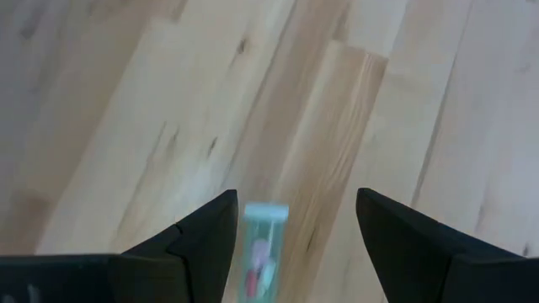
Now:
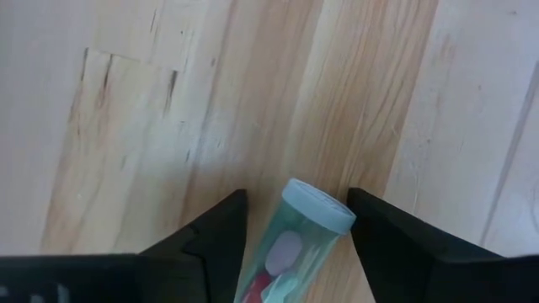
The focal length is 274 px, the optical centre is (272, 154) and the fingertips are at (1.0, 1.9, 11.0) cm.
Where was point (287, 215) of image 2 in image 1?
[256, 228]
